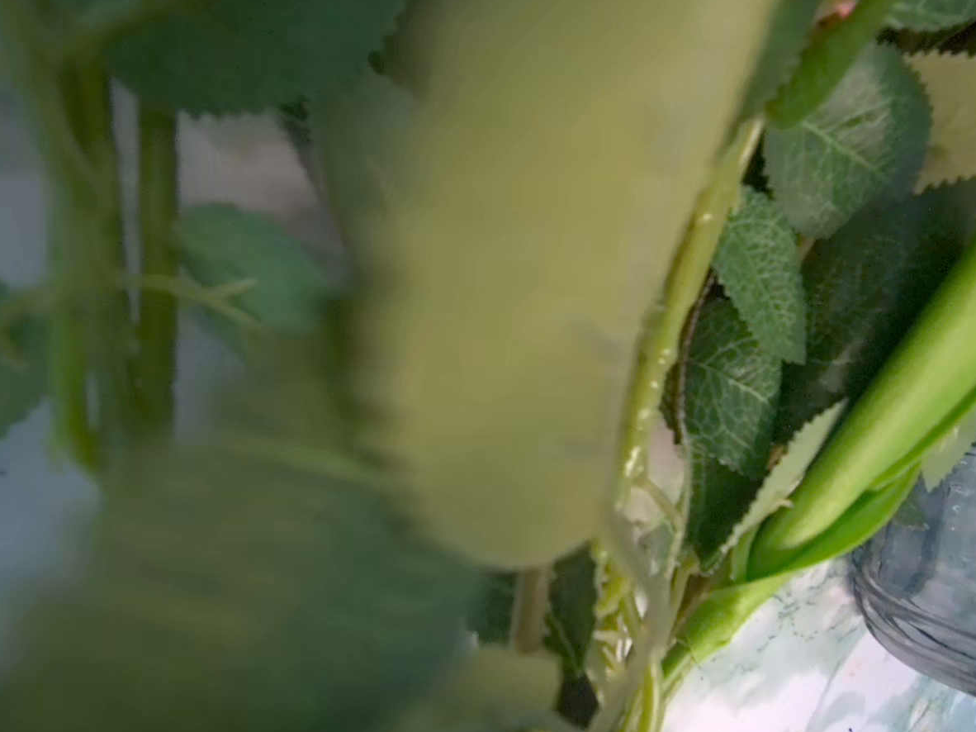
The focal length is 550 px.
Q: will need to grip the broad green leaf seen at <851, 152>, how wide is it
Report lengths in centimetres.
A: 2.1
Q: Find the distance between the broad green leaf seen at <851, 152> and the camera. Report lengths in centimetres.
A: 9.9
